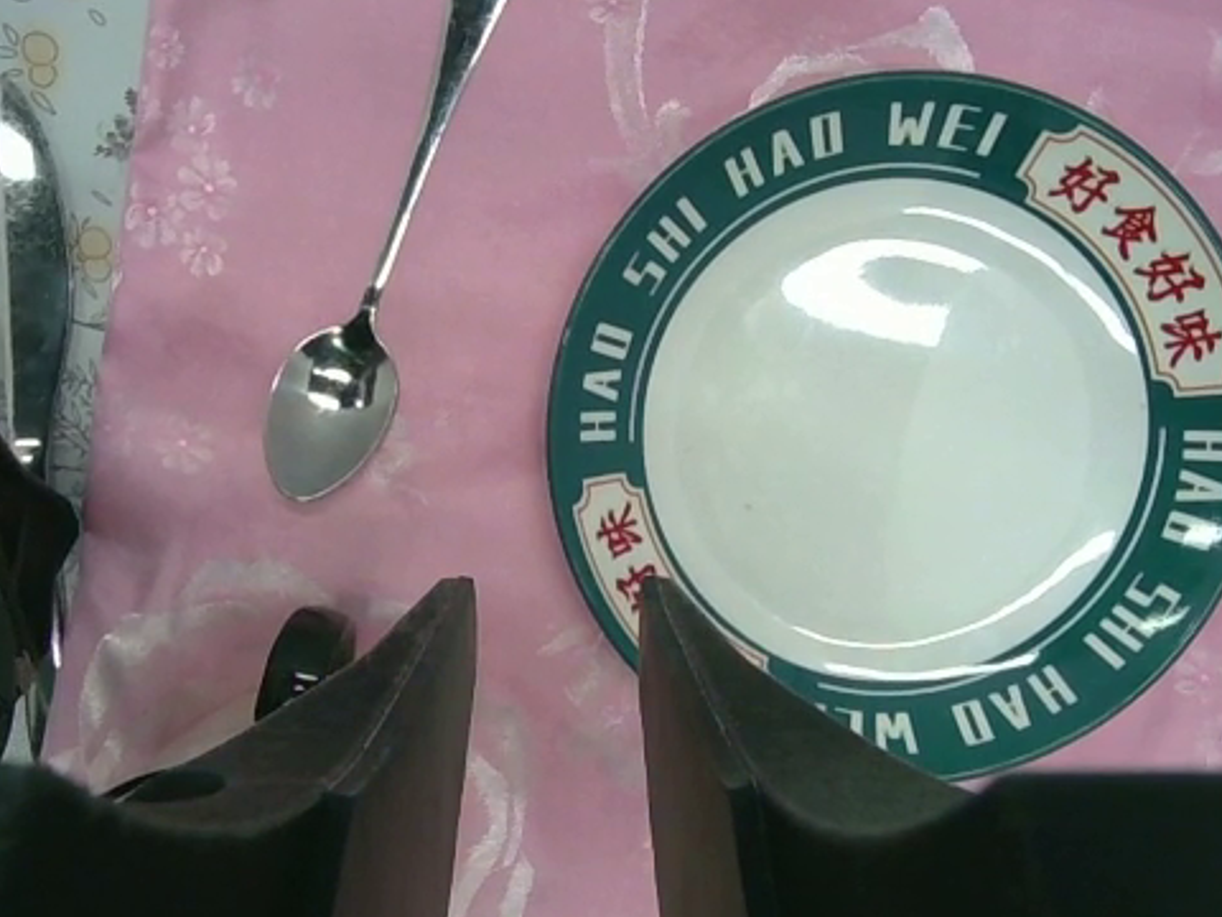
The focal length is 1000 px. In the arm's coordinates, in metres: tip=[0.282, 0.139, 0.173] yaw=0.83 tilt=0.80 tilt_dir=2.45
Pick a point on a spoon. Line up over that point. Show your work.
Spoon: pixel (334, 398)
Spot straight below the gripper: (584, 503)
Gap right in the picture ≈ -0.073 m
Gap up in the picture ≈ 0.029 m
Picture right, in the arm's axes = (cos(yaw), sin(yaw)) = (cos(0.83), sin(0.83)) = (0.675, 0.738)
Picture up, in the arm's axes = (-sin(yaw), cos(yaw)) = (-0.738, 0.675)
Move = gap right · picture right + gap up · picture up = -0.073 · (0.675, 0.738) + 0.029 · (-0.738, 0.675) = (-0.071, -0.034) m
New position = tip + move = (0.282, 0.139) + (-0.071, -0.034) = (0.211, 0.105) m
Length of the move = √((-0.071)² + (-0.034)²) = 0.079 m
Lined up to begin with (within 0.02 m)? 0.079 ≥ 0.02, so no
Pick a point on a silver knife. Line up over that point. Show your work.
Silver knife: pixel (29, 179)
Spot straight below the gripper: (584, 503)
Gap right in the picture ≈ -0.171 m
Gap up in the picture ≈ 0.097 m
Picture right, in the arm's axes = (cos(yaw), sin(yaw)) = (cos(0.83), sin(0.83)) = (0.675, 0.738)
Picture up, in the arm's axes = (-sin(yaw), cos(yaw)) = (-0.738, 0.675)
Move = gap right · picture right + gap up · picture up = -0.171 · (0.675, 0.738) + 0.097 · (-0.738, 0.675) = (-0.187, -0.061) m
New position = tip + move = (0.282, 0.139) + (-0.187, -0.061) = (0.095, 0.078) m
Length of the move = √((-0.187)² + (-0.061)²) = 0.197 m
Lined up to begin with (within 0.02 m)? 0.197 ≥ 0.02, so no
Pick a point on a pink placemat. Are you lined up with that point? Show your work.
Pink placemat: pixel (668, 8)
Spot straight below the gripper: (584, 503)
Gap right in the picture ≈ 0.023 m
Gap up in the picture ≈ 0.142 m
Picture right, in the arm's axes = (cos(yaw), sin(yaw)) = (cos(0.83), sin(0.83)) = (0.675, 0.738)
Picture up, in the arm's axes = (-sin(yaw), cos(yaw)) = (-0.738, 0.675)
Move = gap right · picture right + gap up · picture up = 0.023 · (0.675, 0.738) + 0.142 · (-0.738, 0.675) = (-0.089, 0.113) m
New position = tip + move = (0.282, 0.139) + (-0.089, 0.113) = (0.193, 0.252) m
Length of the move = √((-0.089)² + 0.113²) = 0.144 m
Lined up (within 0.02 m)? 0.144 ≥ 0.02, so no
